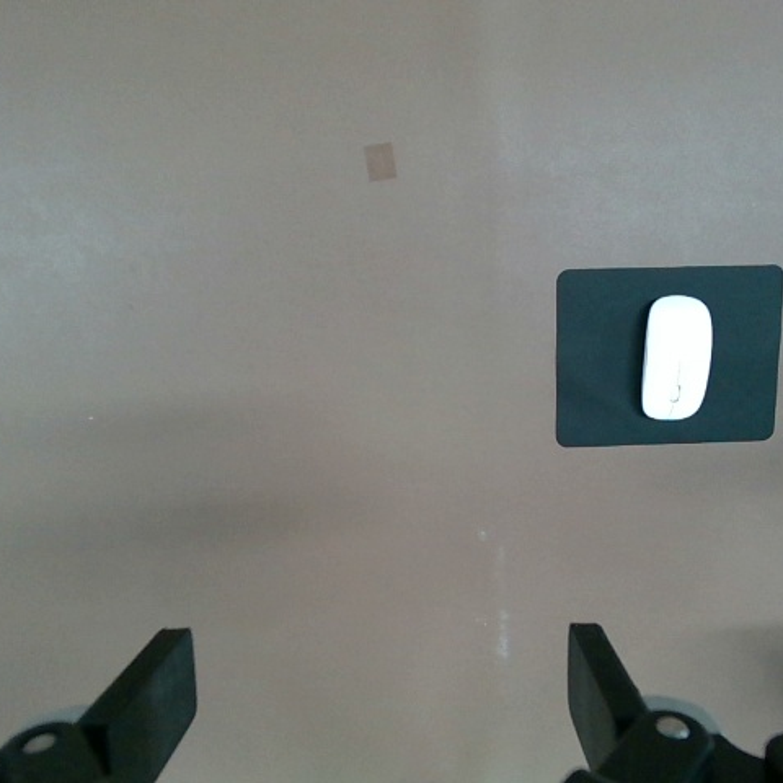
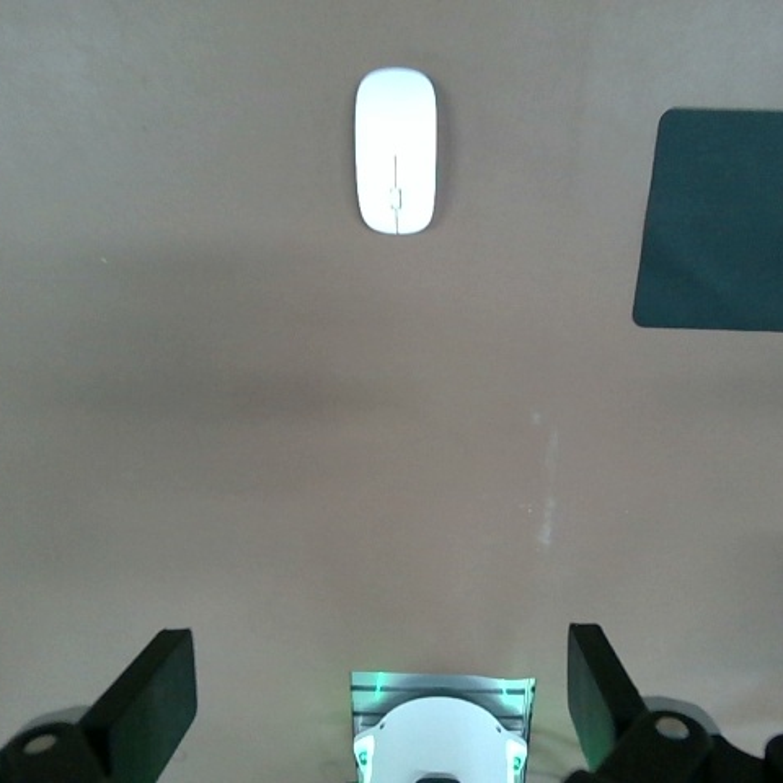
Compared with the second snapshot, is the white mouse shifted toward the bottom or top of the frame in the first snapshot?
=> Bottom
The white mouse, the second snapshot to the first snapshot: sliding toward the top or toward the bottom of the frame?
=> Toward the bottom
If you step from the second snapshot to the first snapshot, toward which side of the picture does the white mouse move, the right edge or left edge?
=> Right edge
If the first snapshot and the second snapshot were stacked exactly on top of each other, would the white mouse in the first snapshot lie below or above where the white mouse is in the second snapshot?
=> Below
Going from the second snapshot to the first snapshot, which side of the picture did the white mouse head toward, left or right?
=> Right
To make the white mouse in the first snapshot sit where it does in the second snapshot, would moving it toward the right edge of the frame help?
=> No
